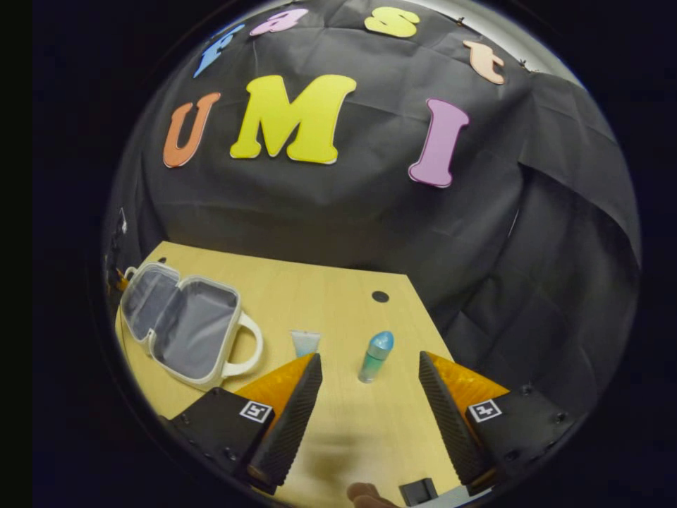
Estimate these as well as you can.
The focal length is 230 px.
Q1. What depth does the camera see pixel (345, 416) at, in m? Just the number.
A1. 0.328

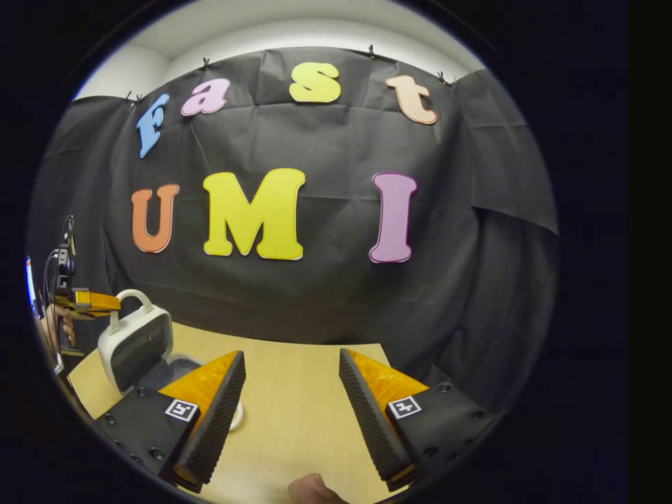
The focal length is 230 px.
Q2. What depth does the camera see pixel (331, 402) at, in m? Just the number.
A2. 0.519

